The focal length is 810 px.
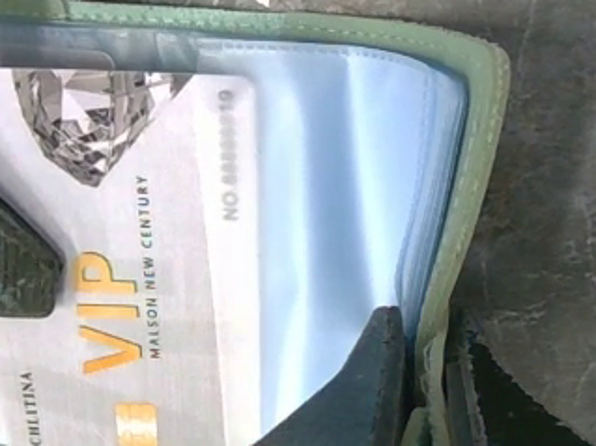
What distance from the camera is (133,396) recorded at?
17.9cm

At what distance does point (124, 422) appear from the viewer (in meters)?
0.182

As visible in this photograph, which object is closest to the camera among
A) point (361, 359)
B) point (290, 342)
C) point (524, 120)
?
point (361, 359)

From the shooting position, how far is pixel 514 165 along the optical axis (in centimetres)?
14.1

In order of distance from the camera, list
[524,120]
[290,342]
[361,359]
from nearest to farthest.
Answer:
[361,359] → [524,120] → [290,342]

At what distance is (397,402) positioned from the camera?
9.9 cm

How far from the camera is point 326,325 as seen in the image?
0.158 meters

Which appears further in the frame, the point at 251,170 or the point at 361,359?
the point at 251,170

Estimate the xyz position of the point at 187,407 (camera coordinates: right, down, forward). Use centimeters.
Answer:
(-2.2, 3.9, 17.5)

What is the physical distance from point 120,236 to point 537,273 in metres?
0.082

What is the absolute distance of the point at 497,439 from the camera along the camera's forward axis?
8.3 cm

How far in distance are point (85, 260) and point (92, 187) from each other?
0.61 inches

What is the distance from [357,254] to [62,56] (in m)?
0.069

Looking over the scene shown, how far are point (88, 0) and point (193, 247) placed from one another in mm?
53

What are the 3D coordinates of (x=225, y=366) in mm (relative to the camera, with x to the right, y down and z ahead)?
(-14, 29, 169)

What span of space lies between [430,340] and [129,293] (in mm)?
70

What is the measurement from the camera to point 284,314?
16.1 centimetres

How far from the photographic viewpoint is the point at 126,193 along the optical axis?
164mm

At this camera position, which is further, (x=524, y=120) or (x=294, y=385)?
(x=294, y=385)

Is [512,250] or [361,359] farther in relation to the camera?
[512,250]

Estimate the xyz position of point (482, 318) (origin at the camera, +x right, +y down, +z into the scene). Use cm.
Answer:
(3.5, 1.8, 15.0)

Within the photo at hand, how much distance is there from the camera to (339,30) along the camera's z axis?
0.147 m

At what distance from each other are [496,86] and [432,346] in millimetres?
47
